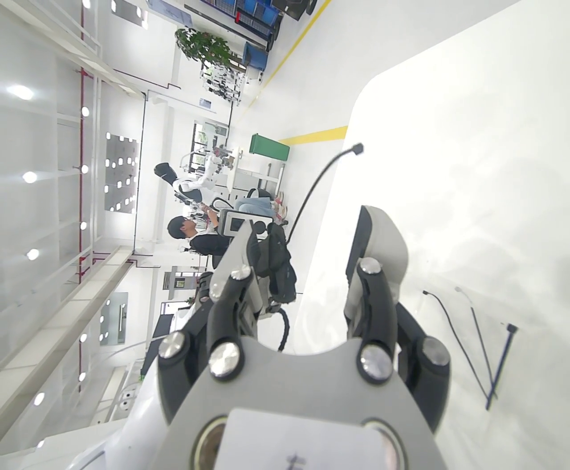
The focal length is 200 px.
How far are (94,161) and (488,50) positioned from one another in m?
6.791

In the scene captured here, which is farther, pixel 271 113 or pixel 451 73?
pixel 271 113

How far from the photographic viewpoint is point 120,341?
15.409ft

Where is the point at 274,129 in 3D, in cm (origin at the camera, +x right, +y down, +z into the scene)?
(-46.0, -148.7, 324.3)

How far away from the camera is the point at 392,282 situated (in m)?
0.089

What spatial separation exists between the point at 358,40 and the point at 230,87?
4.478 metres

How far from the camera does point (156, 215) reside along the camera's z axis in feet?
18.206

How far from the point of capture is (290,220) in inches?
87.00

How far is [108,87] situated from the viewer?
468.2 centimetres

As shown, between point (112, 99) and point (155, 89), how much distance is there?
0.977m

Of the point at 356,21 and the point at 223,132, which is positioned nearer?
the point at 356,21

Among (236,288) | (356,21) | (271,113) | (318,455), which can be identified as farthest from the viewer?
(271,113)

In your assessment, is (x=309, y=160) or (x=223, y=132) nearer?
(x=309, y=160)

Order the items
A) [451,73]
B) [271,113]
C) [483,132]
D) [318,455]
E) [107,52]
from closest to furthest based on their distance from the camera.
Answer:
[318,455], [483,132], [451,73], [271,113], [107,52]

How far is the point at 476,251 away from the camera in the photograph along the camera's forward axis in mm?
188

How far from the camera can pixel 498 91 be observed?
0.635 feet

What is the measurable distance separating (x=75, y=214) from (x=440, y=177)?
668.2 centimetres

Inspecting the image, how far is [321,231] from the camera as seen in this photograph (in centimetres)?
43.6

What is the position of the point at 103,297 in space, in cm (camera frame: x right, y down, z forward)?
(-445.9, 173.0, 444.4)

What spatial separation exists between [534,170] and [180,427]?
0.264 m

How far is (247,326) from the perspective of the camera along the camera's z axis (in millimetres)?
84

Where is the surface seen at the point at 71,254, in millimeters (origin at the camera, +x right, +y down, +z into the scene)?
(-5147, 771, 4430)

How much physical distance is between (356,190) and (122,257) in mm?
6849
